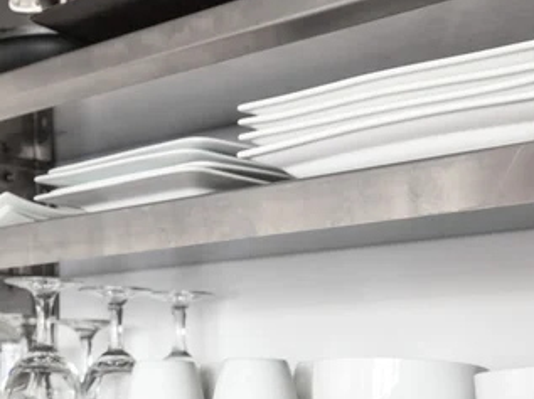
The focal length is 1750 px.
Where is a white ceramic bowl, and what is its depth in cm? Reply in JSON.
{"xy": [395, 391], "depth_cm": 127.7}
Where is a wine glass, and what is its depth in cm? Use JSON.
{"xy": [106, 384], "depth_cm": 166.8}
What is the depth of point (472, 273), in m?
1.492
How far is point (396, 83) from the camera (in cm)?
120.3
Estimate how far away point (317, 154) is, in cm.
128.5
